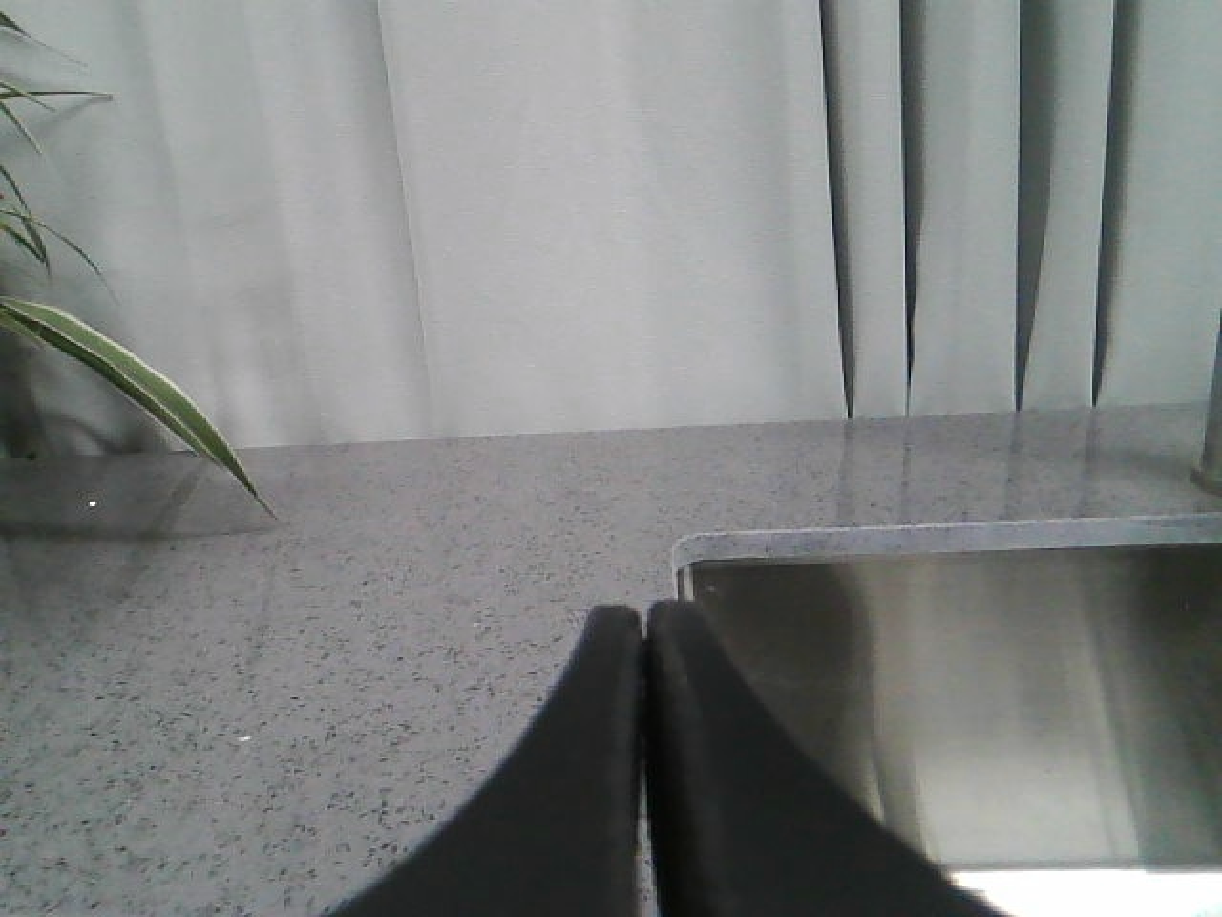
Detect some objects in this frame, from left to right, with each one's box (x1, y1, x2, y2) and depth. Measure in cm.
1. white curtain: [0, 0, 1222, 445]; 60.7 cm
2. green striped plant: [0, 11, 271, 512]; 62.0 cm

